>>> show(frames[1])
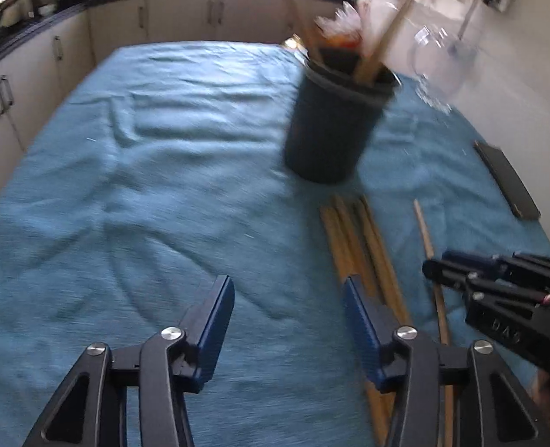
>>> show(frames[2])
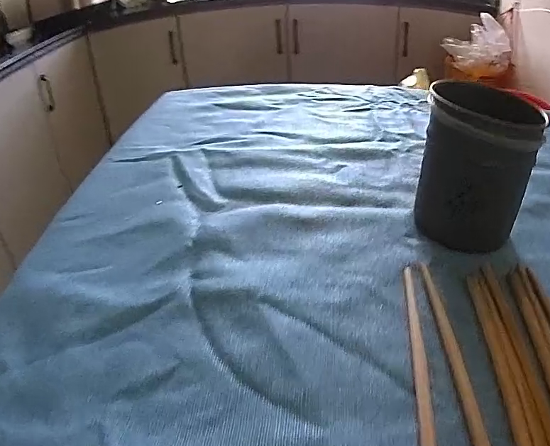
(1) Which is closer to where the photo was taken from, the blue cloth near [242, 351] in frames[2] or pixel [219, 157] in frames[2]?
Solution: The blue cloth near [242, 351] in frames[2]
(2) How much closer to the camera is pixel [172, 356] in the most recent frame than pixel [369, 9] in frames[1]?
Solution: 65.4 centimeters
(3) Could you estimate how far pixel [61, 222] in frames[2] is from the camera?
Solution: Approx. 34.3 centimeters
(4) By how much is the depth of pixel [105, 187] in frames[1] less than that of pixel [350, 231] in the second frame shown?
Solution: 11.4 centimeters
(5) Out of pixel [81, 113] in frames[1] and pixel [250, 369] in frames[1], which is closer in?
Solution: Pixel [250, 369] in frames[1]
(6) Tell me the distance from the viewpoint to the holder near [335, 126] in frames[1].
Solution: Approx. 18.2 centimeters
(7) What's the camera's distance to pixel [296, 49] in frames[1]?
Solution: Approx. 44.0 centimeters
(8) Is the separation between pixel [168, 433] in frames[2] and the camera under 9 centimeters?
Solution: No
